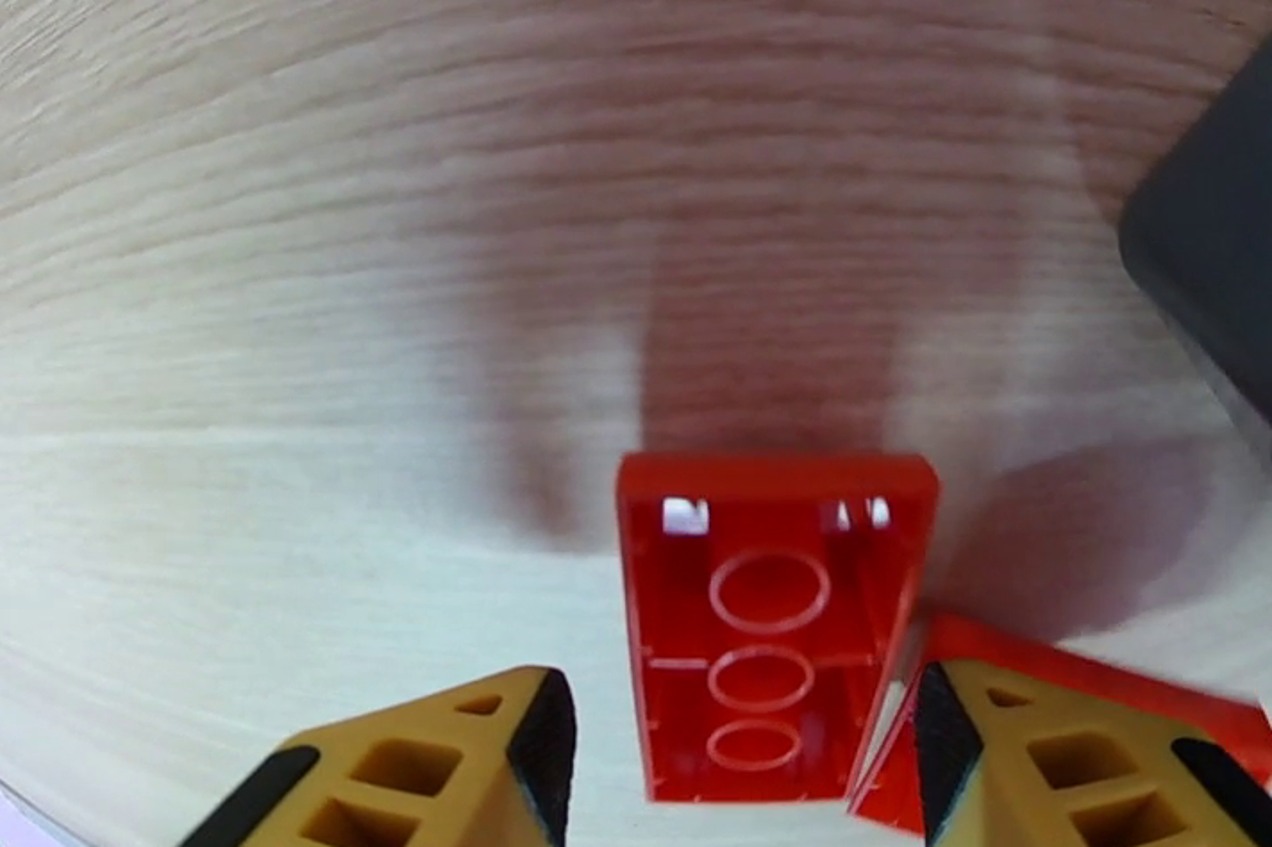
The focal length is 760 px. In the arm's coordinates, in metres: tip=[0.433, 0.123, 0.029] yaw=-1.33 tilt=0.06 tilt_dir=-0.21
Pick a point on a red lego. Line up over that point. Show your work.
Red lego: pixel (776, 651)
Where the gripper would land: (752, 701)
Gap right in the picture ≈ 0.002 m
Gap up in the picture ≈ 0.014 m
Picture right, in the arm's axes = (cos(yaw), sin(yaw)) = (cos(-1.33), sin(-1.33)) = (0.238, -0.971)
Picture up, in the arm's axes = (-sin(yaw), cos(yaw)) = (0.971, 0.238)
Move = gap right × picture right + gap up × picture up = 0.002 × (0.238, -0.971) + 0.014 × (0.971, 0.238) = (0.014, 0.001) m
New position = tip + move = (0.433, 0.123) + (0.014, 0.001) = (0.447, 0.124) m
Length of the move = √(0.014² + 0.001²) = 0.014 m
Lined up before the move (within 0.02 m)? 0.014 < 0.02, so yes
